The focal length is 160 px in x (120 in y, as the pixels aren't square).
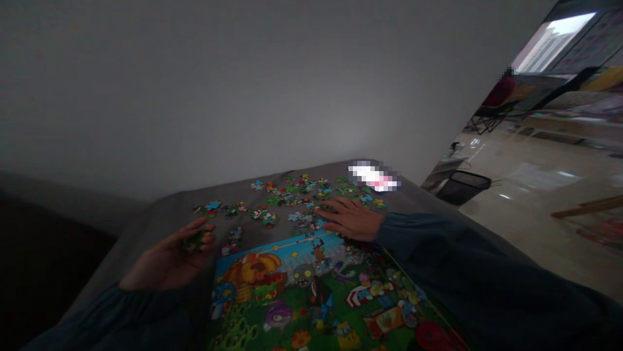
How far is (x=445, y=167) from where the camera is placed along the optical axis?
1.291m

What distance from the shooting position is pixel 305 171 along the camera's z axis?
51.7 centimetres

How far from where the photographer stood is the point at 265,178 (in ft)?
1.591

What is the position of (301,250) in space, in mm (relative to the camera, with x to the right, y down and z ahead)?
(-28, 182, 288)

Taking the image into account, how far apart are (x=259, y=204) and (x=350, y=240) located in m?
0.240

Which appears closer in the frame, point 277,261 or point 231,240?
point 277,261

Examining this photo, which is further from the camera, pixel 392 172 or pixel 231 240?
pixel 392 172

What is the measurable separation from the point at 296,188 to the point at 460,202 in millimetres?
1477

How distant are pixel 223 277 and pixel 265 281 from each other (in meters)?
0.070

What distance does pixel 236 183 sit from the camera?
478mm

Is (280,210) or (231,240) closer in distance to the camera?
(231,240)

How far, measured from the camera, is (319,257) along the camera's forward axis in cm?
27.6

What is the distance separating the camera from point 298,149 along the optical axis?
525mm

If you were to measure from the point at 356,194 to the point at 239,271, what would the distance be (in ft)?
1.036

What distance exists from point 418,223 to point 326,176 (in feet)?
0.965

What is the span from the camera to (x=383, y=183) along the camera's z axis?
46.0 centimetres

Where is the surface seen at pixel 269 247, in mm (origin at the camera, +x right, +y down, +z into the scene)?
(-88, 178, 294)

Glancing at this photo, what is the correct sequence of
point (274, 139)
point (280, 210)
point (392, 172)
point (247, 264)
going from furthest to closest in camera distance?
point (274, 139) → point (392, 172) → point (280, 210) → point (247, 264)

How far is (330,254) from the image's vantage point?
0.278 m

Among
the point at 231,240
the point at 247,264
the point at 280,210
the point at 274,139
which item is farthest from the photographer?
the point at 274,139

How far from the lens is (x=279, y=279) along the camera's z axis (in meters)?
0.246

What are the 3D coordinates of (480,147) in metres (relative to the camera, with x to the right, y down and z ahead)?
(3.568, -0.825, 3.388)

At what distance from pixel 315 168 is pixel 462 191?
1.377m
